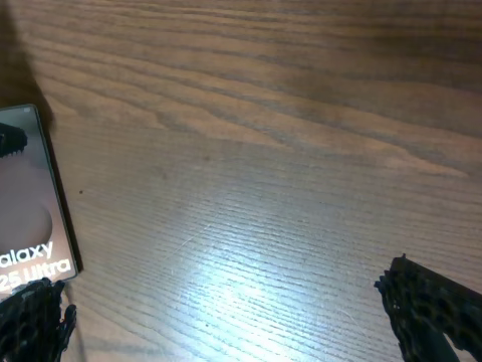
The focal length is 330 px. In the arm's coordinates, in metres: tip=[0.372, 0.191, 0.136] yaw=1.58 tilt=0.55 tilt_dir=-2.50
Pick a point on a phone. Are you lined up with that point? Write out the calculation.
Phone: pixel (15, 226)
Spot straight below the gripper: (280, 229)
Offset right in the image ~ -0.231 m
Offset up in the image ~ -0.007 m
Image right, in the arm's axes = (cos(yaw), sin(yaw)) = (cos(1.58), sin(1.58)) = (-0.009, 1.000)
Image up, in the arm's axes = (-sin(yaw), cos(yaw)) = (-1.000, -0.009)
Move = offset right * image right + offset up * image up = -0.231 * (-0.009, 1.000) + (-0.007) * (-1.000, -0.009) = (0.009, -0.231) m
New position = tip + move = (0.372, 0.191) + (0.009, -0.231) = (0.381, -0.040) m
Distance to move = sqrt(0.009**2 + (-0.231)**2) = 0.231 m
Lined up (within 0.02 m)? 0.231 >= 0.02, so no
